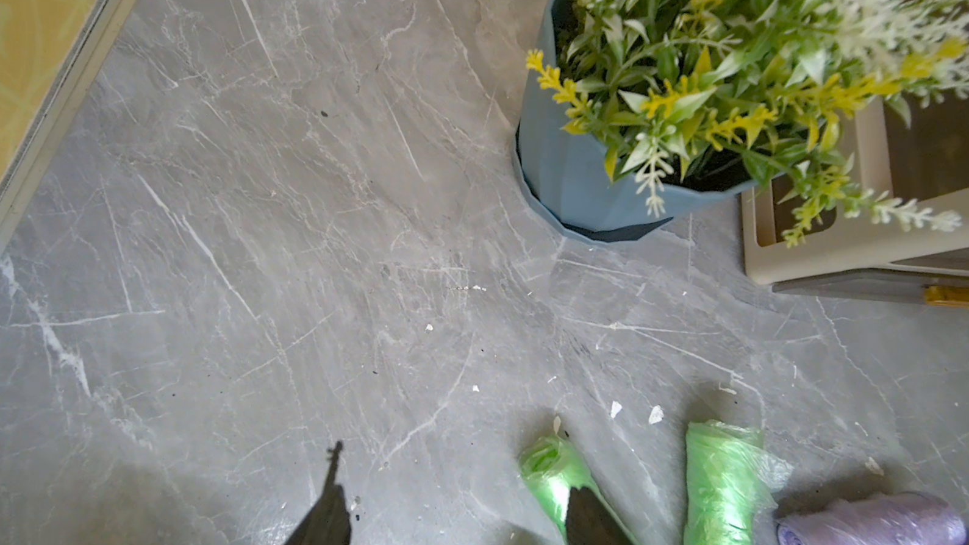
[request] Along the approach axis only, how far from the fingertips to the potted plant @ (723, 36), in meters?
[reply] 0.101 m.
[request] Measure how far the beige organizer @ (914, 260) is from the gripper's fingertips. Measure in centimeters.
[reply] 28.9 cm.
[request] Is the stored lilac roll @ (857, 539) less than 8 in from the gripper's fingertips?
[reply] No.
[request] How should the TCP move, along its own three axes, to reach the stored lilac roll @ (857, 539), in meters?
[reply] Right by 0.252 m; down by 0.163 m; forward by 0.095 m.
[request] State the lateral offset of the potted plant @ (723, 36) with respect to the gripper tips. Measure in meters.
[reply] Right by 0.095 m.
